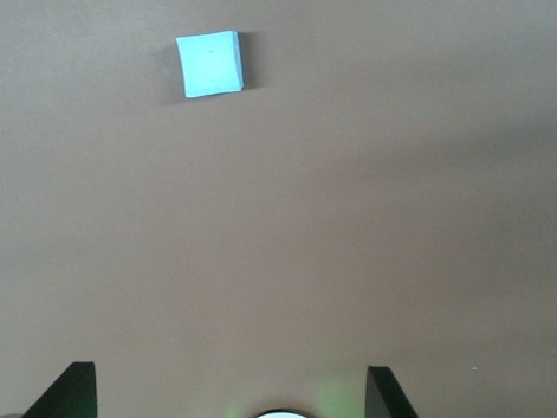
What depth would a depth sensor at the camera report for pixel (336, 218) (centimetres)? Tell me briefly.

Pixel (336, 218) appears at a camera distance of 59.7 cm.

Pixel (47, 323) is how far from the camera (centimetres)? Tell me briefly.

Pixel (47, 323) lies at roughly 65.1 cm from the camera.

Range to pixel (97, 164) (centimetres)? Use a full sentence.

From where the picture was taken, pixel (97, 164) is about 57.2 cm away.

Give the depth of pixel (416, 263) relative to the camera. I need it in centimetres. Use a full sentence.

The estimated depth of pixel (416, 263) from the camera is 61.8 cm.

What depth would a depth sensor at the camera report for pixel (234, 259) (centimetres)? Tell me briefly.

The scene depth at pixel (234, 259) is 61.6 cm.

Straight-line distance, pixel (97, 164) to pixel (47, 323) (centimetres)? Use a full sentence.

The direct distance between pixel (97, 164) and pixel (47, 323) works out to 26.2 cm.

